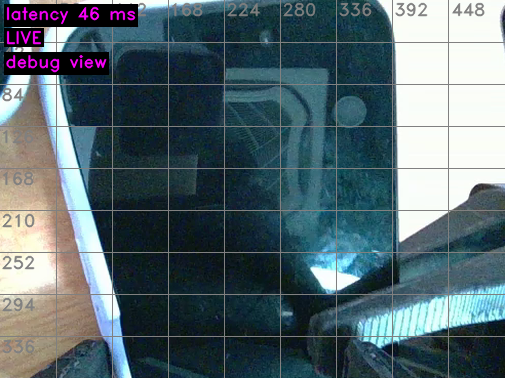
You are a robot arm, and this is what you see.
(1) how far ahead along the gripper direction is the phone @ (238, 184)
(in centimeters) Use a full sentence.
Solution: Depth-wise, along the approach, the phone @ (238, 184) lies in front of the fingers by 1.3 cm.
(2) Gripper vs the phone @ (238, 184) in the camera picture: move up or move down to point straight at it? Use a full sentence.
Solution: For the jaws to point directly at the phone @ (238, 184), the camera frame direction is up.
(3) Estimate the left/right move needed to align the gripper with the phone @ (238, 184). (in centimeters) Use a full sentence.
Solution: The left/right displacement of the phone @ (238, 184) relative to the tool tip is 0.2 cm to the right.
